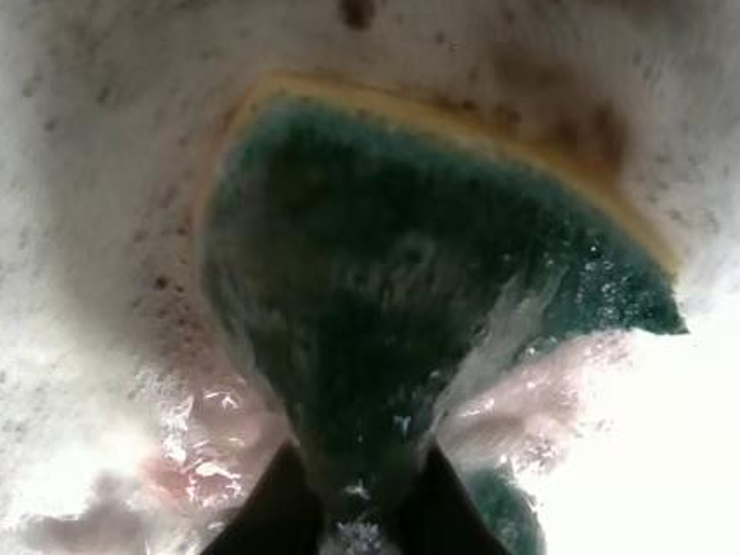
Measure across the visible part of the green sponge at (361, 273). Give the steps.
Actual size ≈ 5.4 cm
Opposite edges: (230, 354), (557, 154)
Apparent size = √((557 − 230)² + (354 − 154)²) = 383 px
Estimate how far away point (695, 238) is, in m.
0.083
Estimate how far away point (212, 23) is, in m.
0.068
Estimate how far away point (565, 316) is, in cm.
8.0
